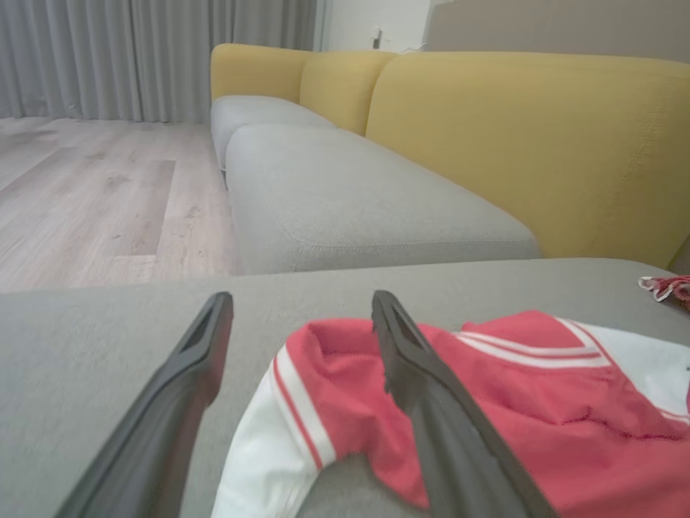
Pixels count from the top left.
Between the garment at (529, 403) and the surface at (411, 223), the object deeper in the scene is the surface at (411, 223).
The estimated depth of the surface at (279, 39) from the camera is three hundred twenty-three centimetres.
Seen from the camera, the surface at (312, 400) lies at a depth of nineteen centimetres.
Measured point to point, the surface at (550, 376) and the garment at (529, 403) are three centimetres apart.
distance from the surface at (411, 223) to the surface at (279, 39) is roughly three hundred twenty-nine centimetres
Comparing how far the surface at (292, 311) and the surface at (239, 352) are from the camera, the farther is the surface at (292, 311).
